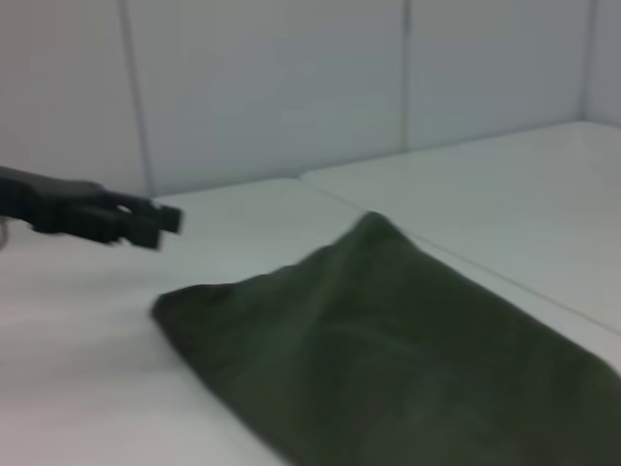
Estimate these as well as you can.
Which object, the point at (137, 288) or the point at (410, 217), has more distance to the camera?
point at (410, 217)
What's the as-the-crow-flies distance from the point at (123, 275) to the point at (236, 198) in cm? A rough figure will do. Digits only.
23
The point at (15, 103) and the point at (547, 341): which is further from the camera?
point at (15, 103)
farther from camera: the point at (123, 275) or the point at (236, 198)?
point at (236, 198)
What is the distance between the camera and the point at (186, 78) in cm? A rough figure will do. Digits only.
79
Q: distance between the point at (15, 103) and the point at (137, 288) in cm? A rough figure will do. Digits only.
27
What is the direct line distance between the point at (410, 217) and the point at (547, 341) in cm? A rough figure will do. Digits only.
29
